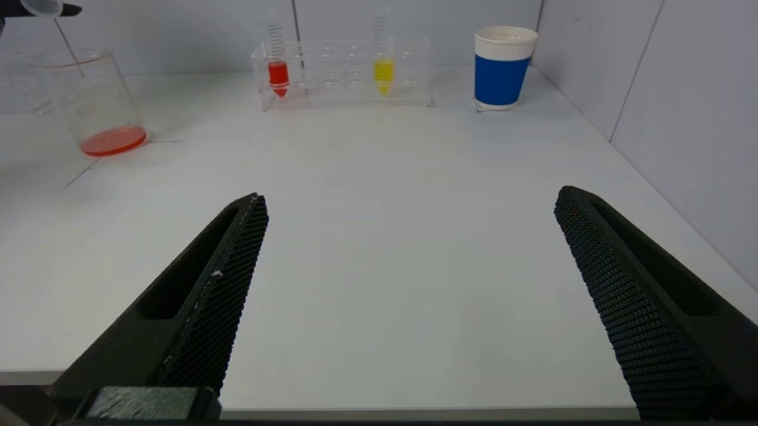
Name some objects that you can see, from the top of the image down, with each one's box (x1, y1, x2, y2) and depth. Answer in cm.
1. tube with yellow liquid: [373, 13, 394, 97]; 65.5 cm
2. tube with red liquid: [267, 22, 290, 98]; 52.2 cm
3. blue paper cup: [474, 26, 538, 110]; 46.4 cm
4. clear test tube rack: [252, 37, 431, 111]; 57.3 cm
5. clear plastic cup: [30, 49, 148, 156]; 40.3 cm

